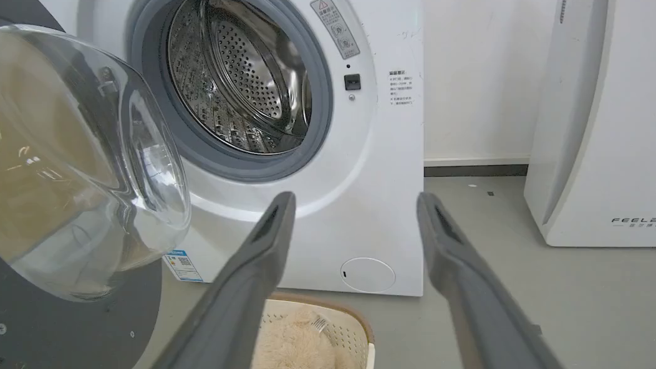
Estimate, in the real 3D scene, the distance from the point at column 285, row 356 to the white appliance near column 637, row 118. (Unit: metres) Approximately 0.715 metres.
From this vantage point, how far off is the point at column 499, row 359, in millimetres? Approximately 58 millimetres.
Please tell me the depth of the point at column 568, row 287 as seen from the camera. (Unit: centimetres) Approximately 62.0 centimetres.
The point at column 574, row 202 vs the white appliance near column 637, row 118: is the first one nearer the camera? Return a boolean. False
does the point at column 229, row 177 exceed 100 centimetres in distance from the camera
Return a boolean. False
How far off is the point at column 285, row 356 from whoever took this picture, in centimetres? Approximately 48.8 centimetres.
